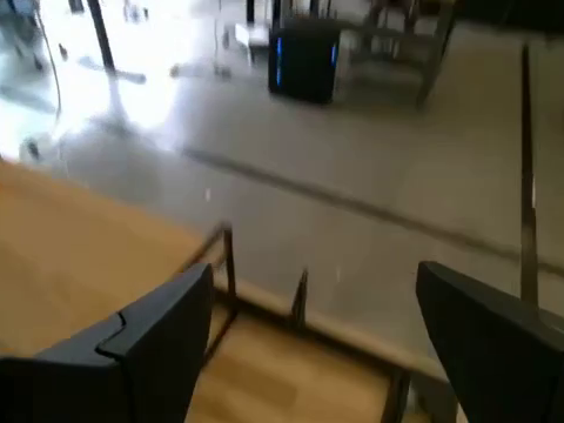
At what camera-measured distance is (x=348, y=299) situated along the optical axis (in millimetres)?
1594

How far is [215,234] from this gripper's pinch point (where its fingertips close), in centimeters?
31.1

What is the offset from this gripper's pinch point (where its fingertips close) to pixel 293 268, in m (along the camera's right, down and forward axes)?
(0.039, 0.235, 1.593)

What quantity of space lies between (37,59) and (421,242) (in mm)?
3437

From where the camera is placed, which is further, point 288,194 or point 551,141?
point 551,141

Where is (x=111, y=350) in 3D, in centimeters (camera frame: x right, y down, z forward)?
(-2.7, 2.2, 6.0)

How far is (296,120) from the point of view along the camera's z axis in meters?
2.731

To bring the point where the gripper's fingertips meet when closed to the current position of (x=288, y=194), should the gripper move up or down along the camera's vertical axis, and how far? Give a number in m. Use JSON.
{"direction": "up", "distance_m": 0.112}

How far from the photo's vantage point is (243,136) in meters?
2.527

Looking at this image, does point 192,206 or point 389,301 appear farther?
point 192,206

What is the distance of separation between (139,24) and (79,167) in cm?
250.1

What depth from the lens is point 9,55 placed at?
325.6 centimetres

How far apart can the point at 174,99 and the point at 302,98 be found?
3.195 ft

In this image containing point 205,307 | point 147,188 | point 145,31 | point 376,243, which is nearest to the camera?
point 205,307

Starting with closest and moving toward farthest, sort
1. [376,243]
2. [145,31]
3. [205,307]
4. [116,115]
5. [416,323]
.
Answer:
1. [205,307]
2. [416,323]
3. [376,243]
4. [116,115]
5. [145,31]

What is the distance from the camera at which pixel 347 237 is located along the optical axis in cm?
187.0

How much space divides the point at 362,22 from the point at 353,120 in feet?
2.295

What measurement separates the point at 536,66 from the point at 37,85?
460.7 cm

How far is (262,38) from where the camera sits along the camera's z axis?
3.464 m

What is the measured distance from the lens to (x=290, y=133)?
258.6 centimetres

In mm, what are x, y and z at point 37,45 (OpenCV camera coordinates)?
(-2064, -1401, 3205)

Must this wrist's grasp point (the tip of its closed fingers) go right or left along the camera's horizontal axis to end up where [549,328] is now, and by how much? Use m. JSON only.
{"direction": "right", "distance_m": 0.036}

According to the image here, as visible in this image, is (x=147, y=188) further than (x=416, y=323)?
Yes

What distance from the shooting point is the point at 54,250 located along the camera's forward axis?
1.402ft

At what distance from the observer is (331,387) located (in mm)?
475

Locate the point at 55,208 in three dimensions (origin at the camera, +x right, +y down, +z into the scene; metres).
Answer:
(-0.285, -0.004, 0.481)

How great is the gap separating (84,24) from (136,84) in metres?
1.194
